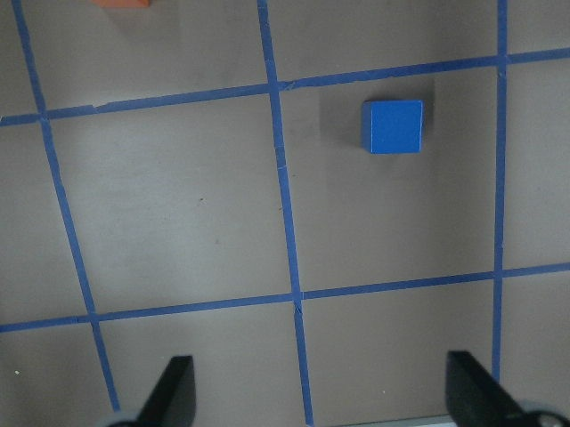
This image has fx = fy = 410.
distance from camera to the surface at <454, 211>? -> 18.4 inches.
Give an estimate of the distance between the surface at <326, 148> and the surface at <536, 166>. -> 9.2 inches.
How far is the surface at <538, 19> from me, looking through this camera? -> 16.4 inches.
